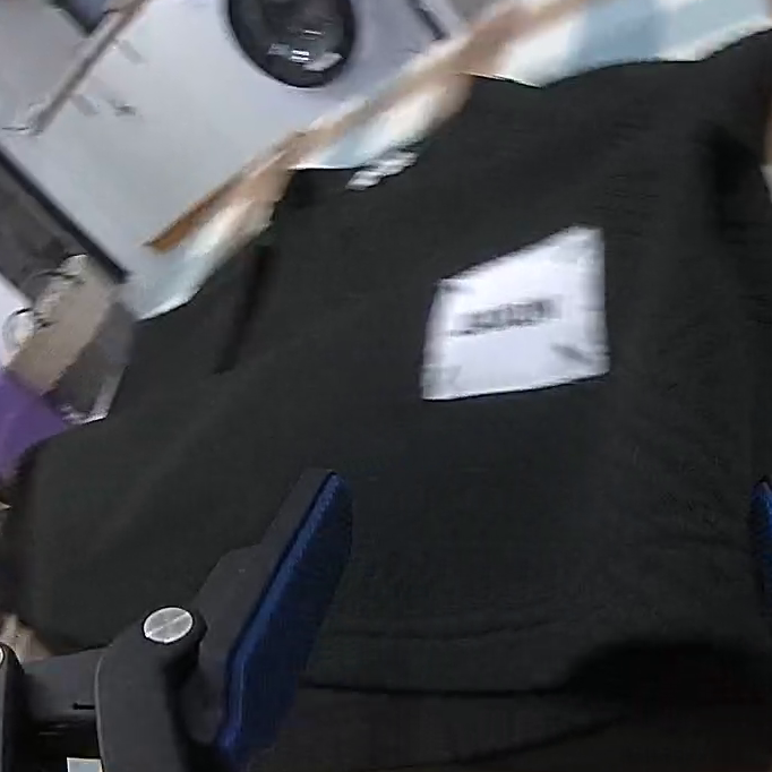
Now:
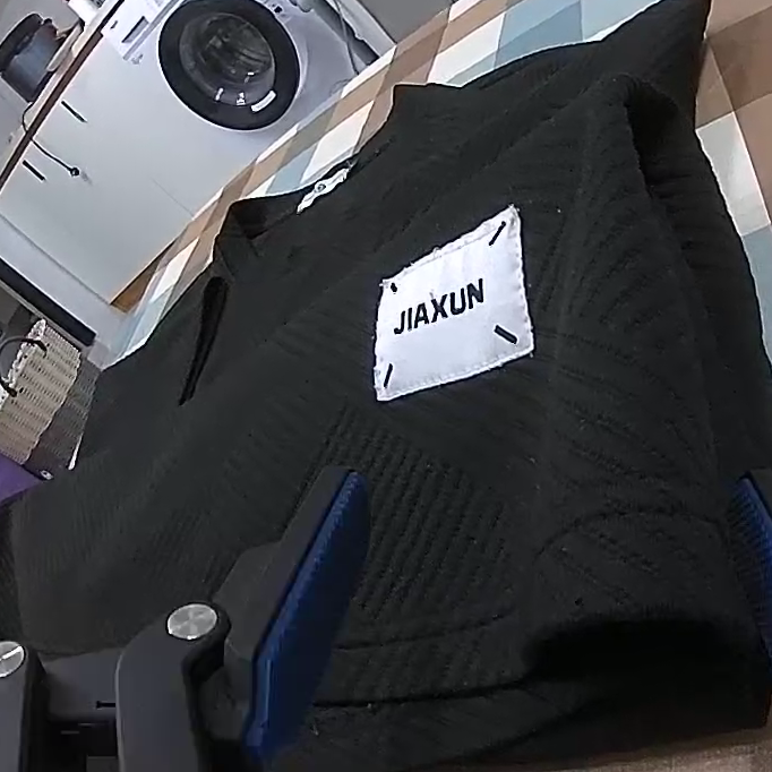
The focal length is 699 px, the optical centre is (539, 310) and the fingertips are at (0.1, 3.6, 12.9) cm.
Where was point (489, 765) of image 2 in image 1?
[497, 771]
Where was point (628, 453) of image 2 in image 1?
[679, 485]
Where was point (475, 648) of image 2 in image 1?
[504, 656]
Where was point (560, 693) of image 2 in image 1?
[583, 708]
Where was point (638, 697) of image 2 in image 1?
[659, 726]
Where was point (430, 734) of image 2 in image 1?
[440, 733]
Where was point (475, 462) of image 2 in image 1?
[525, 473]
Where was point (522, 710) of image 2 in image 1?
[541, 720]
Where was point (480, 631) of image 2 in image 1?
[517, 635]
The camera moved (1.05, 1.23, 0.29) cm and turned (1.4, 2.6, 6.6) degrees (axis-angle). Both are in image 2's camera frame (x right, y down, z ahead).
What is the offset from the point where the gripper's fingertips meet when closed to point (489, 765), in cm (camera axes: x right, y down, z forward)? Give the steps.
Match in image 1: (497, 771)
Lens distortion: too large to triangulate
Estimated depth ≈ 15.0 cm
Right of the camera ≈ -1.3 cm
Down from the camera ≈ 11.6 cm
From the fingertips = (right, down, depth) − fingertips = (-1.3, 11.6, 15.0) − (0.1, 3.6, 12.9) = (-1.4, 8.0, 2.1) cm
Is that point where the fingertips would close? no
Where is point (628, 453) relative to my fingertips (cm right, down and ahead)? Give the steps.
Match in image 1: (679, 485)
Lens distortion: too large to triangulate
Estimated depth ≈ 13.5 cm
Right of the camera = (x − centre x) × depth / focal length = (628 − 539) × 13.5 / 699 = 1.7 cm
Down from the camera = (y − centre y) × depth / focal length = (453 − 310) × 13.5 / 699 = 2.8 cm
From the fingertips = (right, down, depth) − fingertips = (1.7, 2.8, 13.5) − (0.1, 3.6, 12.9) = (1.6, -0.8, 0.6) cm
Is that point where the fingertips would close? maybe
